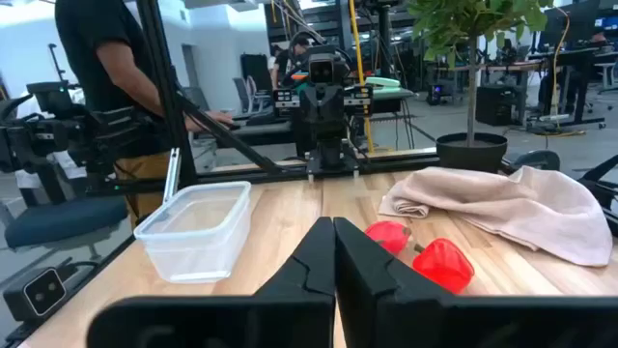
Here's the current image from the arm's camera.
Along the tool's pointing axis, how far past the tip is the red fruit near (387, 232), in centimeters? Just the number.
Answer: 26.2
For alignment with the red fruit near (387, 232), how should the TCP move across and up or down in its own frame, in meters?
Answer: 0.094 right / 0.156 down
